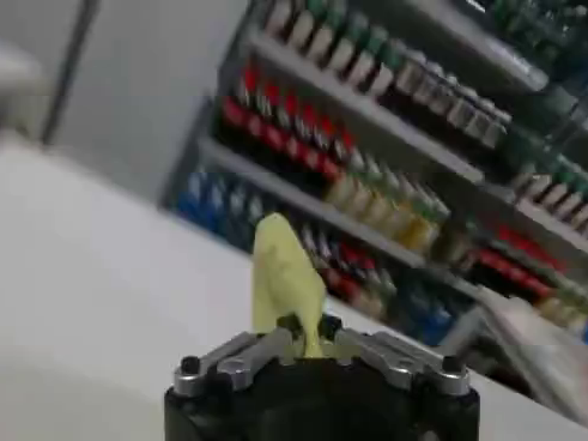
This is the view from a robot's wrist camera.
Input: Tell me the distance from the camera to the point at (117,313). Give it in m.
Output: 0.40 m
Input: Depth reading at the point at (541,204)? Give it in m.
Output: 1.46 m
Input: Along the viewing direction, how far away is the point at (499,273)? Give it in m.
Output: 1.54 m
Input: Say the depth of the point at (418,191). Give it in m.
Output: 1.45 m
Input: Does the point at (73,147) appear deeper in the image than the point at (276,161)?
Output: Yes
